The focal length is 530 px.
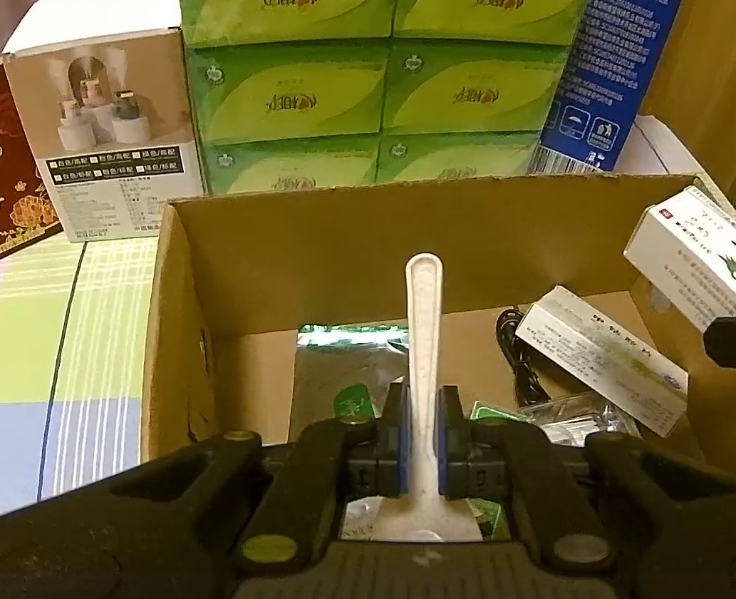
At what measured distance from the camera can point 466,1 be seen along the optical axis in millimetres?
286

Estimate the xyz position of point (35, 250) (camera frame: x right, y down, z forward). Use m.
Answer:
(-0.286, -0.036, 0.389)

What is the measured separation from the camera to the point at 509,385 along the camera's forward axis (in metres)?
0.341

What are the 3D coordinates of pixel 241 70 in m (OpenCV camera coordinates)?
(-0.083, -0.141, 0.306)

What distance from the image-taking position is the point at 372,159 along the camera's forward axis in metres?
0.388

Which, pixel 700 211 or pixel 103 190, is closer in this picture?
pixel 700 211

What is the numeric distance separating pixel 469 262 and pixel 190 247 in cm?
16.9

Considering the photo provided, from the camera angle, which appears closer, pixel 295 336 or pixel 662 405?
pixel 662 405

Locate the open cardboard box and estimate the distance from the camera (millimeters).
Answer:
(366, 242), 301 millimeters

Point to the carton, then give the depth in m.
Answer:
(715, 271), 0.156 m

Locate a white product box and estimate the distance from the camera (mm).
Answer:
[110,128], 317 mm

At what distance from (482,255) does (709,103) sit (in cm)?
50.9

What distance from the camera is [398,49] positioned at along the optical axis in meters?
0.311

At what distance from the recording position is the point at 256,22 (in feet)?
0.916

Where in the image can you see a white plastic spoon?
[421,342]

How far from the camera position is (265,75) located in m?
0.313

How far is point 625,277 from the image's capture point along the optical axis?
1.237 ft

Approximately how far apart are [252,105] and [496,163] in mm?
199

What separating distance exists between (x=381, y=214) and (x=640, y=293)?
0.231 metres

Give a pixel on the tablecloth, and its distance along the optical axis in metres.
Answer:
(10,371), 0.324 metres

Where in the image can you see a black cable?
[512,342]

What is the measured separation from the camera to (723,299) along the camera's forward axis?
0.511ft
